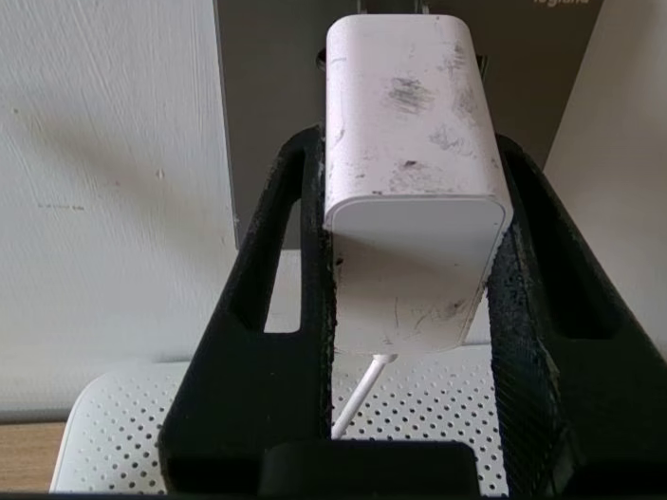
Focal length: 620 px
Which side of centre, right or left, is the only one the dark grey wall socket @ [557, 55] is absent from? Answer: left
Were the wrist camera rolled upside down about its lens axis, would the dark grey wall socket @ [557, 55] show up to the left or right of the white adapter @ [406, 110]? Answer: left
